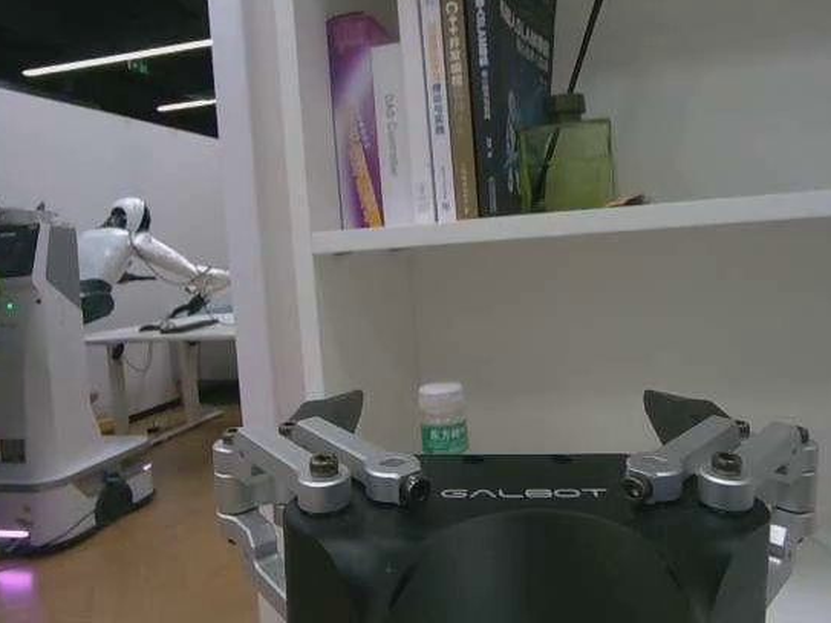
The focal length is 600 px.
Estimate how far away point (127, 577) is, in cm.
208.1
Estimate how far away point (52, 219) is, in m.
2.435
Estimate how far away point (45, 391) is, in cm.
232.5
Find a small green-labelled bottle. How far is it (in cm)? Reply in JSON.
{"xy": [443, 420], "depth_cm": 51.3}
